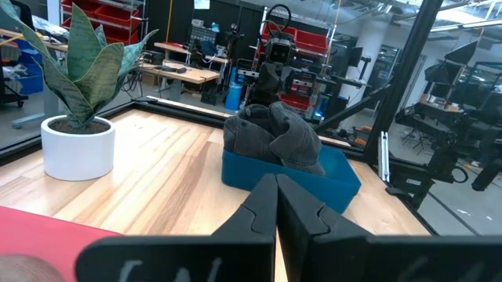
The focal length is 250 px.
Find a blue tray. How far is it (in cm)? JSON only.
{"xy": [335, 188], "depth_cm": 44.7}
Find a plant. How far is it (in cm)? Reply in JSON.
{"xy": [84, 83], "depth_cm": 34.0}
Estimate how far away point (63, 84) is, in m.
0.343
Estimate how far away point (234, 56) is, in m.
4.645
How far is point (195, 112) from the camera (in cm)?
81.8
